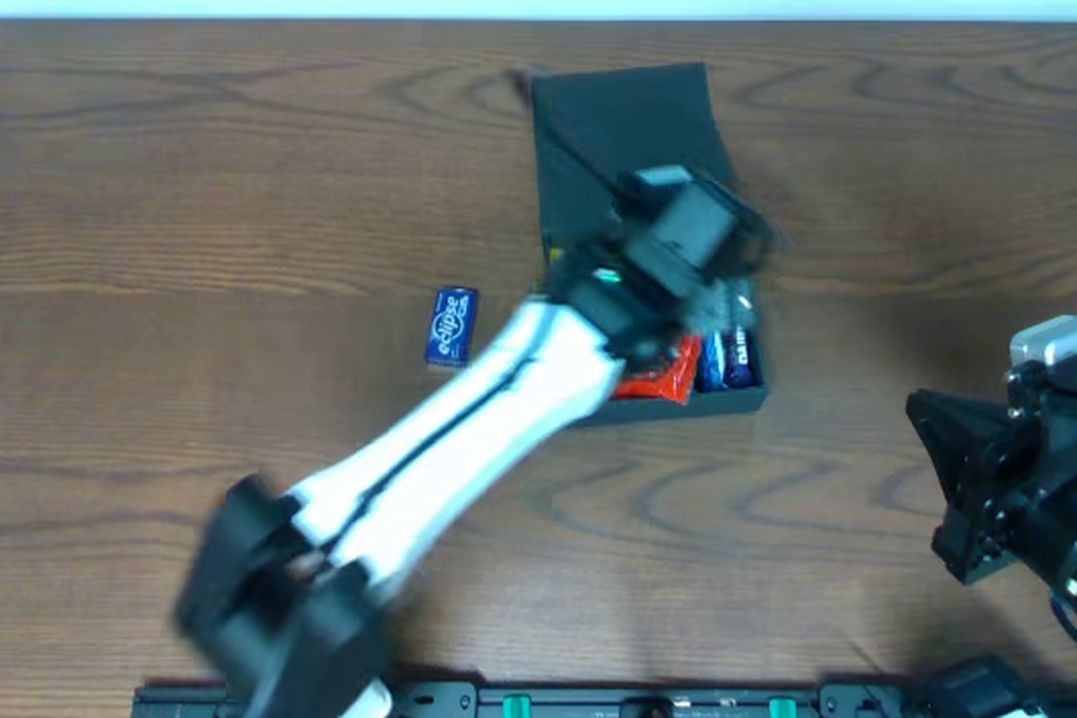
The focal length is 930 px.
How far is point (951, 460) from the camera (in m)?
0.523
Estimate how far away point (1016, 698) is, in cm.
67.3
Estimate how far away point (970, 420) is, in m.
0.494
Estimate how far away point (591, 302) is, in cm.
52.4
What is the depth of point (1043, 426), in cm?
47.6
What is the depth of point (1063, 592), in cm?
44.4
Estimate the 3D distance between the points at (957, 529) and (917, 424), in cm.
7.5
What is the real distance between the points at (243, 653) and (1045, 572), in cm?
39.0
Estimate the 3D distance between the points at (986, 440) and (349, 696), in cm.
35.0
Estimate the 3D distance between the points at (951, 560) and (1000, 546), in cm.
2.5
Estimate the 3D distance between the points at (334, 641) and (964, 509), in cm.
30.0
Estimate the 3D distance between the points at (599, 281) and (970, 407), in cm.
21.6
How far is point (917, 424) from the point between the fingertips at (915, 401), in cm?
1.4
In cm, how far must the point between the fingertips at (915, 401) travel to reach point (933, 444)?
3.0
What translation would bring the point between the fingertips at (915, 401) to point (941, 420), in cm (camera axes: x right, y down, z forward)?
0.4, 0.8, -3.2
